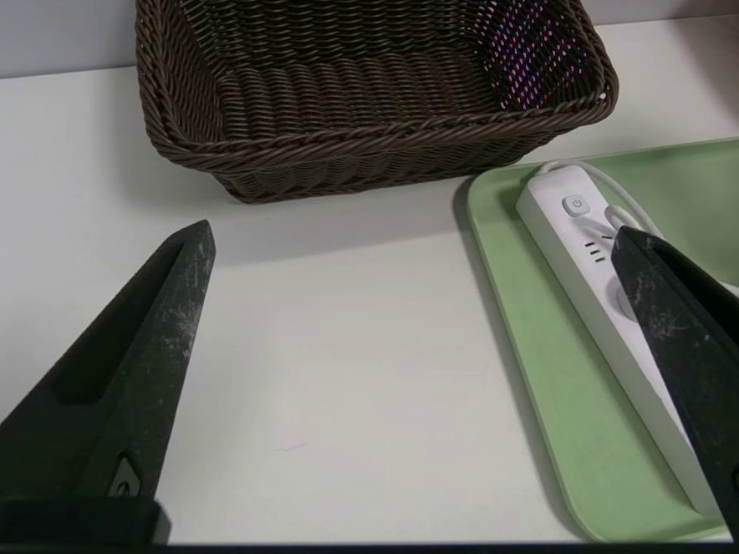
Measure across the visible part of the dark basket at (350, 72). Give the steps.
Actual span ≈ 29.9 cm
Edge pixels: (139, 77), (615, 77)
Span in the image = 615 - 139 = 476 px
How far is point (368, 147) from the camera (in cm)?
31.0
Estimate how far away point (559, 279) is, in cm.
37.9
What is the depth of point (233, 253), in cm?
38.2
